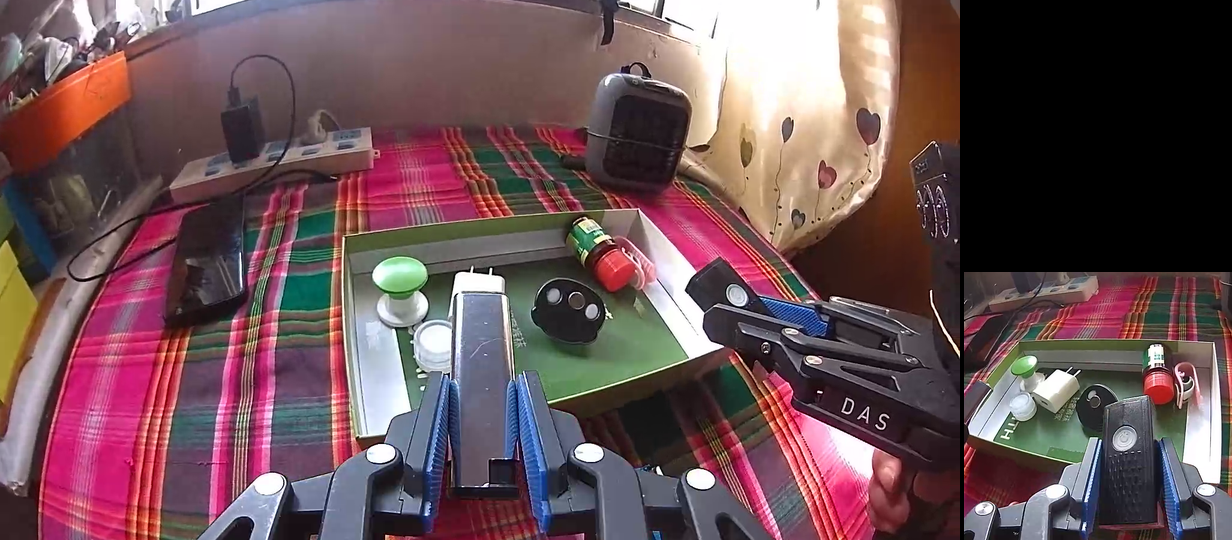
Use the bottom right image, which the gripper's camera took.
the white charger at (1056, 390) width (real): 4.8cm.
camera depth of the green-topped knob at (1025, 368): 25.1cm.
